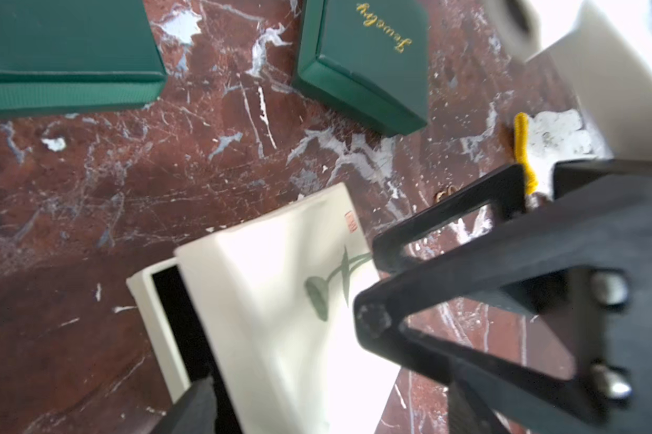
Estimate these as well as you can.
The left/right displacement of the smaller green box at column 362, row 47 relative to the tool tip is 0.6 inches to the right.
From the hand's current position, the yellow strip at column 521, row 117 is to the right.
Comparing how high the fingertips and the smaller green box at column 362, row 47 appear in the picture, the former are lower.
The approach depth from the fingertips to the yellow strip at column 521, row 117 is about 11.7 inches.
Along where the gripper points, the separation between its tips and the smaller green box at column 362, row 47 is 5.8 inches.
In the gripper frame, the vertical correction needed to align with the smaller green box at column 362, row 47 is 2.8 inches up.
